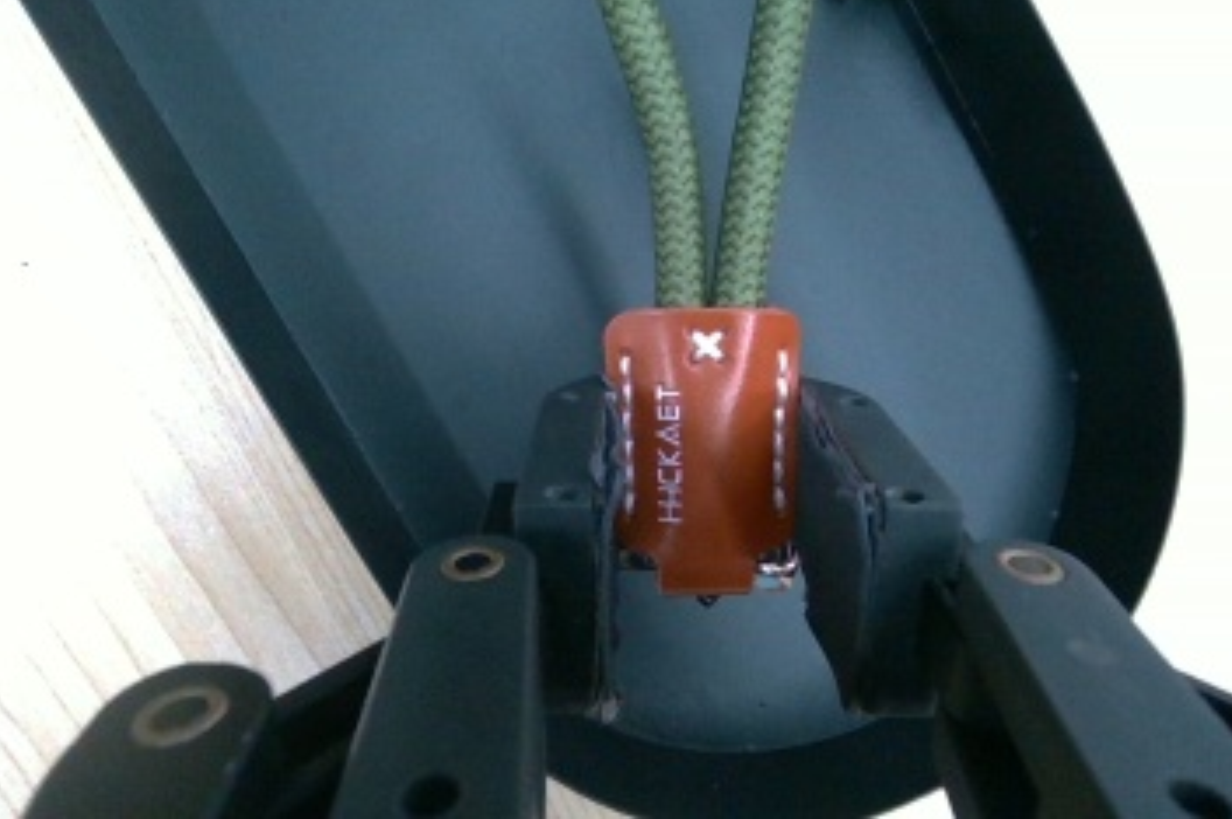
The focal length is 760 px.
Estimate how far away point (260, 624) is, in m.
0.158
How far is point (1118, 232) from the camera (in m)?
0.145
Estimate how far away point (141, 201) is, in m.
0.153
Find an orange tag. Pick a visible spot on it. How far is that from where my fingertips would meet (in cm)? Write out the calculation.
Where the fingertips would meet: at (699, 442), depth ≈ 11.2 cm
Orange tag: at (698, 362), depth ≈ 9.5 cm
Ahead = object depth − fingertip depth = 9.5 − 11.2 = -1.7 cm
Right of the fingertips ≈ -0.1 cm
Down from the fingertips ≈ -1.1 cm
Total distance = √(ahead² + right² + down²) = √((-1.7)² + (-0.1)² + (-1.1)²) = 2.0 cm
